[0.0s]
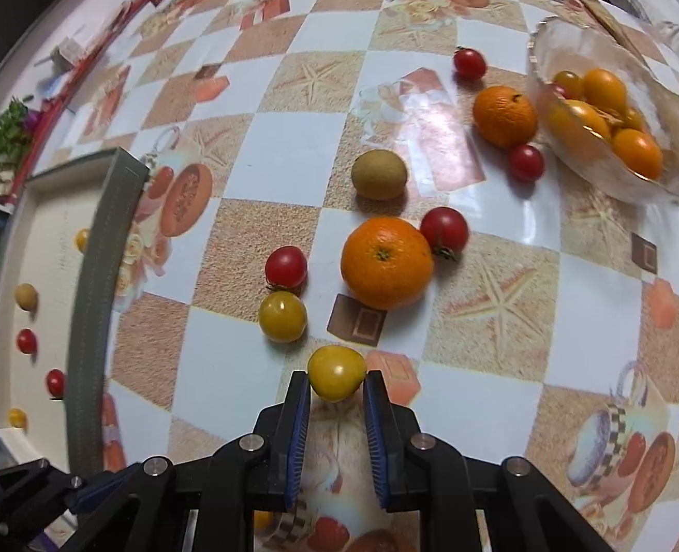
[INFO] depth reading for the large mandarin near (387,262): 12.0 centimetres
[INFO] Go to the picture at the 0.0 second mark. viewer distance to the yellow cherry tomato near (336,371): 11.3 centimetres
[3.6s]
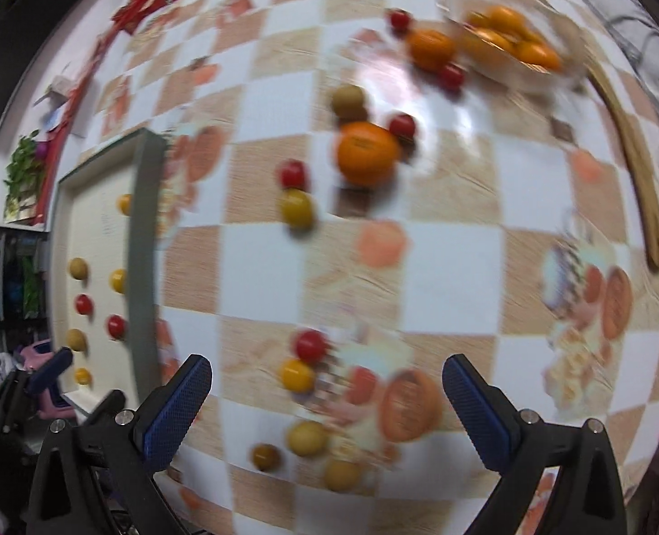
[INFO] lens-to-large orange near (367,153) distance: 14.0 centimetres
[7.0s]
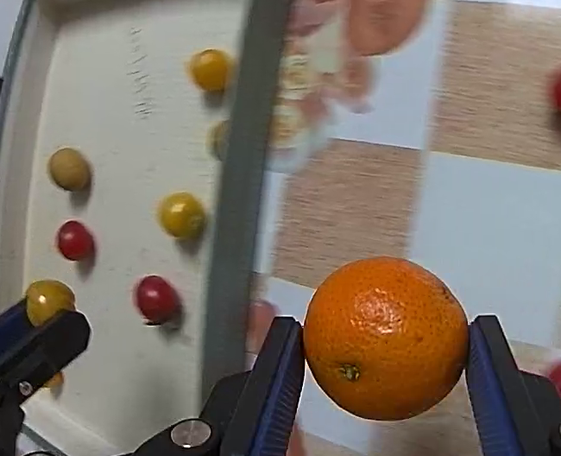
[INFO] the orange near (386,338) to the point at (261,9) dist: 17.1 centimetres
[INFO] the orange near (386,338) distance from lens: 10.4 centimetres
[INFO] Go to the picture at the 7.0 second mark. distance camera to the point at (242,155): 22.9 centimetres
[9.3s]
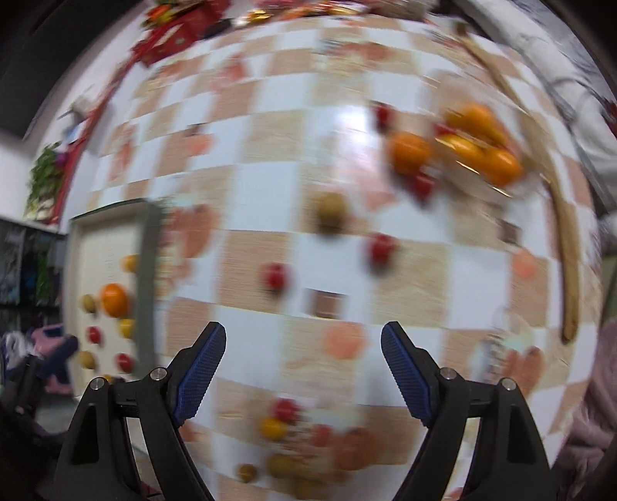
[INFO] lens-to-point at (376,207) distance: 17.7 centimetres
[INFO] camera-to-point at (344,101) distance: 19.5 centimetres
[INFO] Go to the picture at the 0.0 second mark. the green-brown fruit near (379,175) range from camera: 14.0 centimetres
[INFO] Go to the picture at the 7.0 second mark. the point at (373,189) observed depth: 21.7 centimetres
